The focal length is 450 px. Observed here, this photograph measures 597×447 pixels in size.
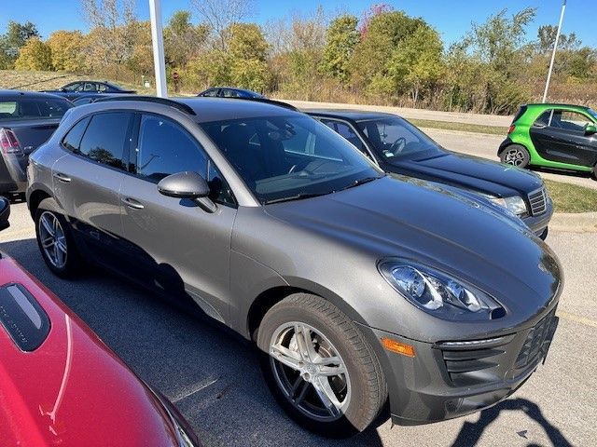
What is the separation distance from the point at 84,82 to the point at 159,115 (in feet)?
69.6

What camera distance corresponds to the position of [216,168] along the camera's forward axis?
9.17ft

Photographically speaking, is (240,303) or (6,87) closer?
(240,303)

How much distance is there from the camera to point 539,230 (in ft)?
16.2

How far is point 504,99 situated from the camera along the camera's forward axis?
30.2 metres

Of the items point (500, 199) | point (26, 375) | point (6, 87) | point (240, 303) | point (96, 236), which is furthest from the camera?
point (6, 87)

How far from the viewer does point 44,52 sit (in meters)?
62.7

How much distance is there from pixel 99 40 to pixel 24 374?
166 ft

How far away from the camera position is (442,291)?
2.12 m

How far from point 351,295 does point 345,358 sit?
325 mm

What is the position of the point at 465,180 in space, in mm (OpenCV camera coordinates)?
(1864, -483, 4984)

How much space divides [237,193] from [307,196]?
0.44m

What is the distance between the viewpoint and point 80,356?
62.3 inches

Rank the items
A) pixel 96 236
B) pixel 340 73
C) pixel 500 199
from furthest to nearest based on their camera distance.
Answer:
1. pixel 340 73
2. pixel 500 199
3. pixel 96 236

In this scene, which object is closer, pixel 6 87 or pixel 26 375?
pixel 26 375

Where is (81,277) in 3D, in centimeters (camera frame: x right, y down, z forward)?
(-211, 53, 436)

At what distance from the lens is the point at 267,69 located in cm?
4394

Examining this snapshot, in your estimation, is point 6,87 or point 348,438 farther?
point 6,87

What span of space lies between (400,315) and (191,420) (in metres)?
1.39

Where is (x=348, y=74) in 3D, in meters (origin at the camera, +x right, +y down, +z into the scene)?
(4.70, -14.09, 42.12)

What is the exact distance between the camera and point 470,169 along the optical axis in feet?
17.7

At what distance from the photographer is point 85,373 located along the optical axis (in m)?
1.50

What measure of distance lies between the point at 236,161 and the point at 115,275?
5.51ft
